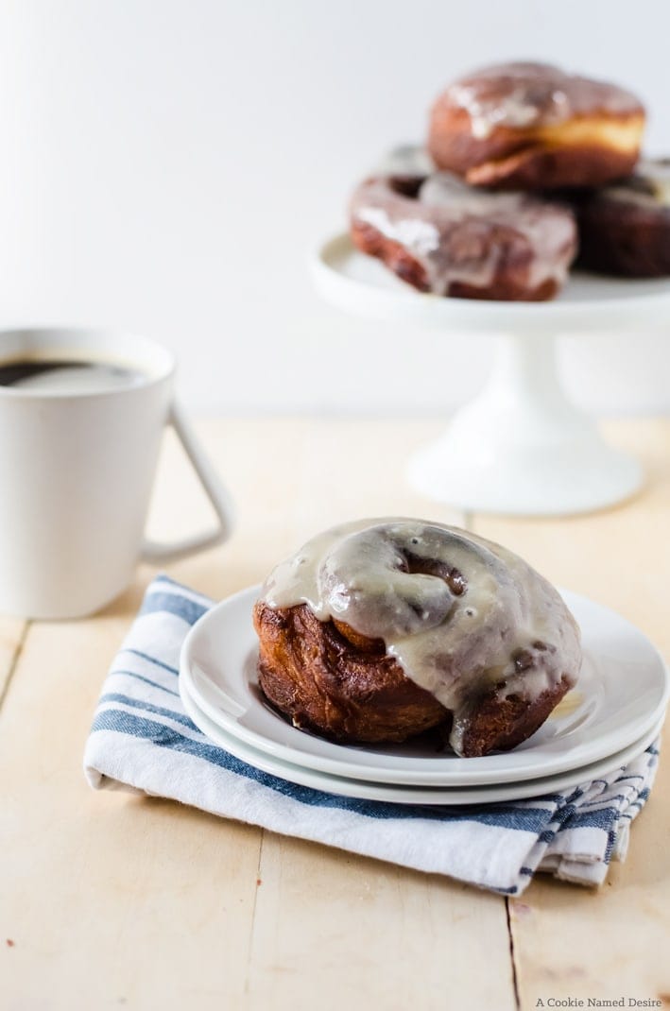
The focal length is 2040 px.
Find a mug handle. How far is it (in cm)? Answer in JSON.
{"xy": [212, 492], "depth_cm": 81.6}
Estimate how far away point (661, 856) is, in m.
0.61
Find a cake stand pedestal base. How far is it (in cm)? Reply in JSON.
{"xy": [524, 444], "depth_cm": 94.5}
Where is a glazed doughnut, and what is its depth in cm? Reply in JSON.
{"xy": [414, 637], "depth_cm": 59.6}
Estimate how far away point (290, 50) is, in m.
0.99
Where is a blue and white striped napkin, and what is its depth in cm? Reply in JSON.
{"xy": [363, 827], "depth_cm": 59.2}
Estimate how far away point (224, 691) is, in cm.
62.8
